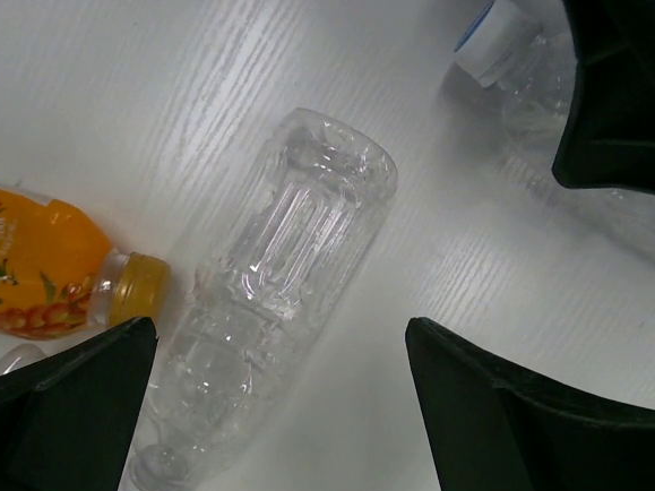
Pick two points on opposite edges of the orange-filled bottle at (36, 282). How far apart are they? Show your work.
Actual size ~ 6.3 cm
Endpoints: (23, 337), (57, 200)
Apparent size = sqrt((57 - 23)**2 + (337 - 200)**2) = 141 px
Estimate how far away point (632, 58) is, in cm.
13.6
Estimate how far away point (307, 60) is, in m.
0.224
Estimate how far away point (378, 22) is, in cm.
22.3
